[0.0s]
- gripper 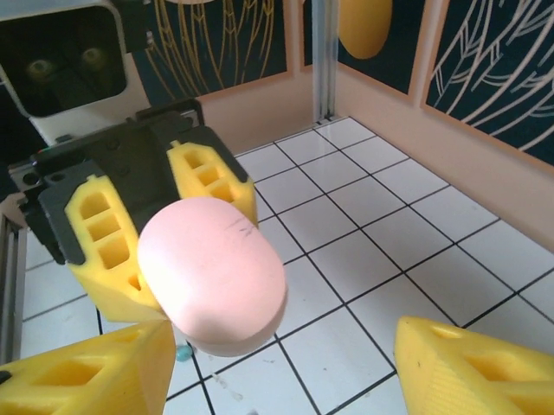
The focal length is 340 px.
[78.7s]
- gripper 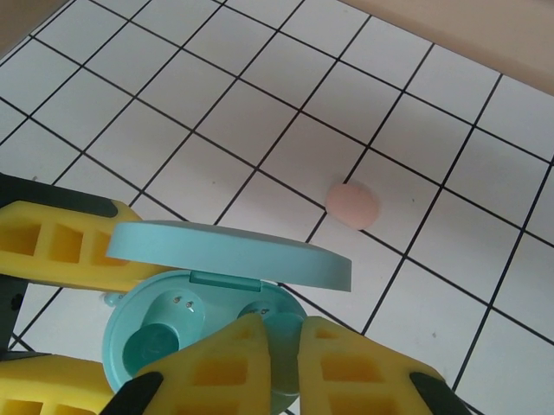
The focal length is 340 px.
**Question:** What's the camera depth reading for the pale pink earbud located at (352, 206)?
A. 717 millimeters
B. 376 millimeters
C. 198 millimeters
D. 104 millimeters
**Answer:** B. 376 millimeters

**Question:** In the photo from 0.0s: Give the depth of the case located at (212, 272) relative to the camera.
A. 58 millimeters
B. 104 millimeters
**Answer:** B. 104 millimeters

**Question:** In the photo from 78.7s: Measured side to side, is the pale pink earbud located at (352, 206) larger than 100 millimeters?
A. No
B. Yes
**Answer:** A. No

